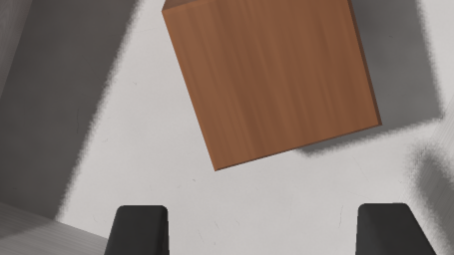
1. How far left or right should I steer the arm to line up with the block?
8 mm to the right.
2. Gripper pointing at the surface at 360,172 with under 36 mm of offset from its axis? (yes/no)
No.
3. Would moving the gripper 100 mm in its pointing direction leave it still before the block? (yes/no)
No.
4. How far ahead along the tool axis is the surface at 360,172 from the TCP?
Approx. 134 mm.
